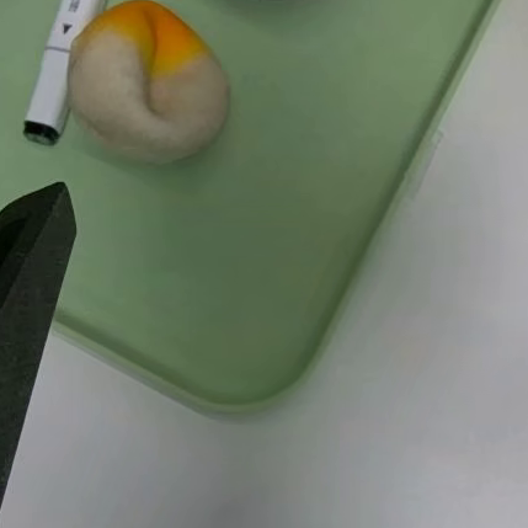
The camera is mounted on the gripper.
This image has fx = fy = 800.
* **the white-and-orange bun physical width:** 6.1 centimeters
